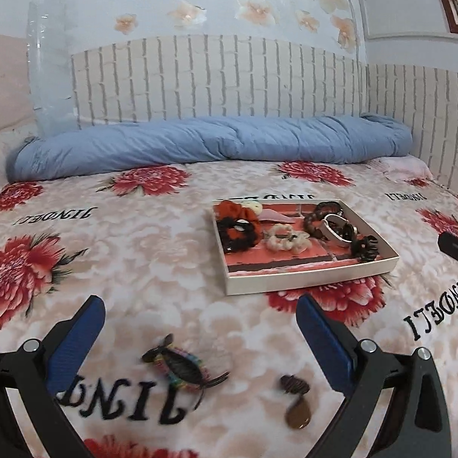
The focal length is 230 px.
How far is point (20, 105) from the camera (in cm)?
79.3
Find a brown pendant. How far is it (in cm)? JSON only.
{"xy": [298, 416], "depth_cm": 16.2}
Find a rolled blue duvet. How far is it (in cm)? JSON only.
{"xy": [206, 142], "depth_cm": 82.3}
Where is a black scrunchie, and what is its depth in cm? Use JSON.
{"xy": [236, 233], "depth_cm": 39.0}
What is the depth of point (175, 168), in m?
0.813
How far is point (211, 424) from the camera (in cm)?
16.6
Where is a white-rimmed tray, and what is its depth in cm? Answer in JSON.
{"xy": [309, 280], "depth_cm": 30.6}
